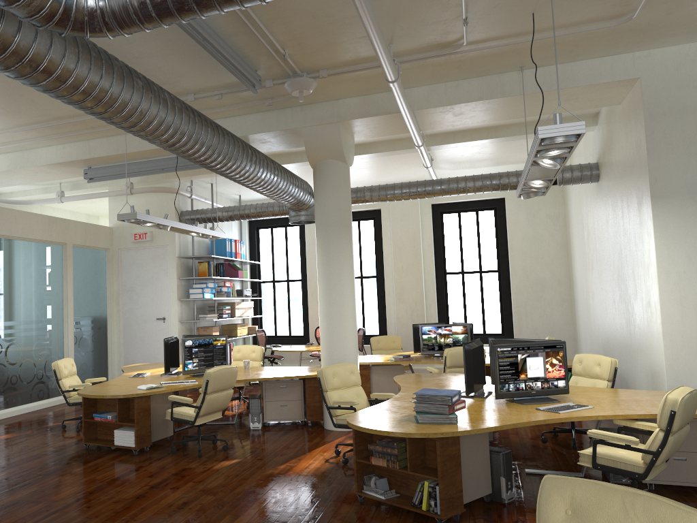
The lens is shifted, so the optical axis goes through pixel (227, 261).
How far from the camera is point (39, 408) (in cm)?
1072

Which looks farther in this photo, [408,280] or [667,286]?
[408,280]

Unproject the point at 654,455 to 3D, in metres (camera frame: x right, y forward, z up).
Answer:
(3.09, 4.38, -1.40)

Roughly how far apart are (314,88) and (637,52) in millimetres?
3618

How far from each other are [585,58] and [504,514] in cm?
520

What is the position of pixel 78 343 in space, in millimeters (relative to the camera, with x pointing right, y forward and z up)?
(-2961, 11970, -1627)

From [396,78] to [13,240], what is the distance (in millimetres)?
7057

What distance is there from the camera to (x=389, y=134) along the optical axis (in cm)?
879

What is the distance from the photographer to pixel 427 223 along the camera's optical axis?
1419 centimetres

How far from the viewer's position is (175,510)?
204 inches

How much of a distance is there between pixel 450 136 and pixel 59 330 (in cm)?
783

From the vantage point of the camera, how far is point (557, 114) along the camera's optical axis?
14.6ft

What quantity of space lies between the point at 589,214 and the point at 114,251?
9.12 m

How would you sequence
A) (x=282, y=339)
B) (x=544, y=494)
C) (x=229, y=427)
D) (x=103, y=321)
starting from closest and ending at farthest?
(x=544, y=494)
(x=229, y=427)
(x=103, y=321)
(x=282, y=339)

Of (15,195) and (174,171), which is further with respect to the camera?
(15,195)

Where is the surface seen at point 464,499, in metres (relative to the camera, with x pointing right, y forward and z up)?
(1.93, 4.91, -1.94)

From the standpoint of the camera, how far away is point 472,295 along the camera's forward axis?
821 inches

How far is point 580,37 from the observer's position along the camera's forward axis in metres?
6.38

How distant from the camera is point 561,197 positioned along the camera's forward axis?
13.1 meters

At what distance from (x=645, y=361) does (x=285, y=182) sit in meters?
5.07

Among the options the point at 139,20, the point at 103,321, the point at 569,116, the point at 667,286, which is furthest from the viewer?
the point at 103,321

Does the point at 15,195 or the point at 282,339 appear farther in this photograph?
the point at 282,339

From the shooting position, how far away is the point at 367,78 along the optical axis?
7360mm
